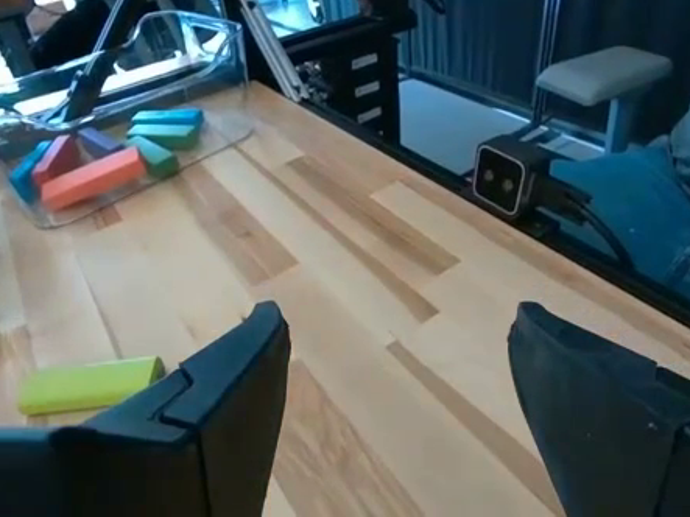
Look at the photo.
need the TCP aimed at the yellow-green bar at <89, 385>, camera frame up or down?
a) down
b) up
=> a)
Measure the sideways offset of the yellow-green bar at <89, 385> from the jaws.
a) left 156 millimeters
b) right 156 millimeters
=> a)
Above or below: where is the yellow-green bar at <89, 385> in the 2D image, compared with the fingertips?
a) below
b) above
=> a)
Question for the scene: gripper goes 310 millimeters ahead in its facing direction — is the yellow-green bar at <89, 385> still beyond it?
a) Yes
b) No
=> b)
